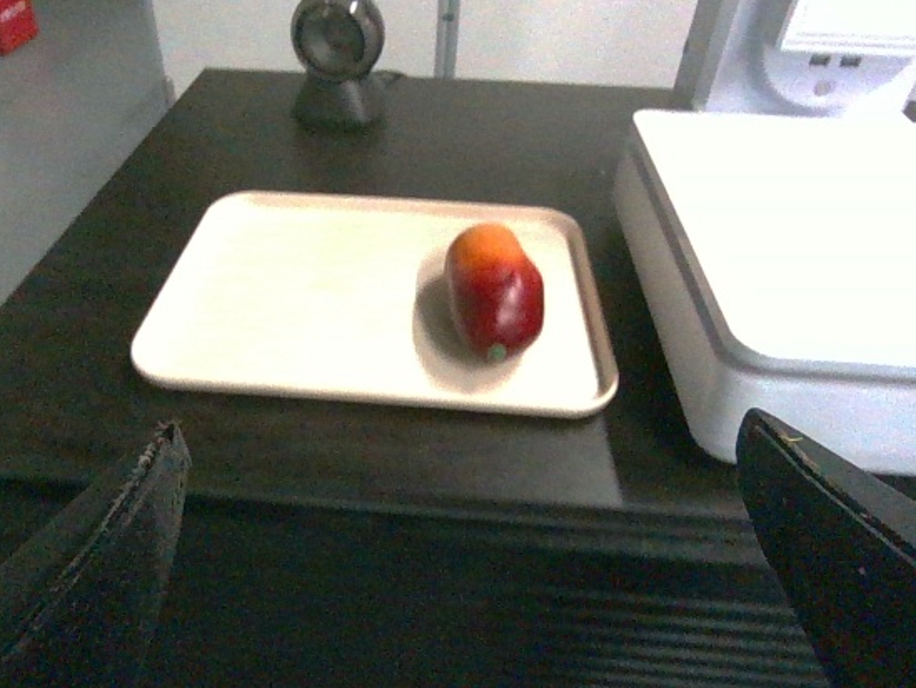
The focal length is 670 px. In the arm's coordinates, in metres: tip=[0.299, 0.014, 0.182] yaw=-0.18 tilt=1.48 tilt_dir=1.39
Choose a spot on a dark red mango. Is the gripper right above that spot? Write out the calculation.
Dark red mango: at (493, 289)
Going straight down, the gripper lands: below the image
Error right in the image ≈ 0.053 m
Error up in the image ≈ 0.260 m
Image right, in the arm's axes = (cos(yaw), sin(yaw)) = (cos(-0.18), sin(-0.18)) = (0.984, -0.179)
Image up, in the arm's axes = (-sin(yaw), cos(yaw)) = (0.179, 0.984)
Move = error right * image right + error up * image up = 0.053 * (0.984, -0.179) + 0.260 * (0.179, 0.984) = (0.099, 0.246) m
Goal = tip + move = (0.299, 0.014) + (0.099, 0.246) = (0.398, 0.260) m
Length of the move = sqrt(0.099^2 + 0.246^2) = 0.265 m
Lined up (within 0.02 m)? 0.265 >= 0.02, so no
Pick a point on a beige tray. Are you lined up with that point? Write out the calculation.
Beige tray: at (297, 296)
Going straight down, the gripper lands: below the image
Error right in the image ≈ -0.072 m
Error up in the image ≈ 0.319 m
Image right, in the arm's axes = (cos(yaw), sin(yaw)) = (cos(-0.18), sin(-0.18)) = (0.984, -0.179)
Image up, in the arm's axes = (-sin(yaw), cos(yaw)) = (0.179, 0.984)
Move = error right * image right + error up * image up = -0.072 * (0.984, -0.179) + 0.319 * (0.179, 0.984) = (-0.014, 0.327) m
Goal = tip + move = (0.299, 0.014) + (-0.014, 0.327) = (0.285, 0.341) m
Length of the move = sqrt((-0.014)^2 + 0.327^2) = 0.327 m
Lined up (within 0.02 m)? 0.327 >= 0.02, so no
